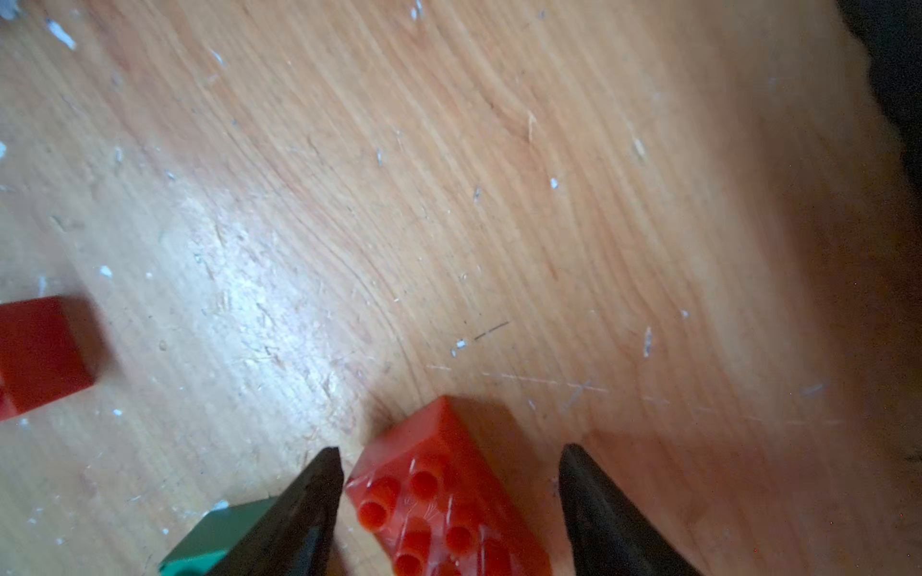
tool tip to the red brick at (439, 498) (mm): 11
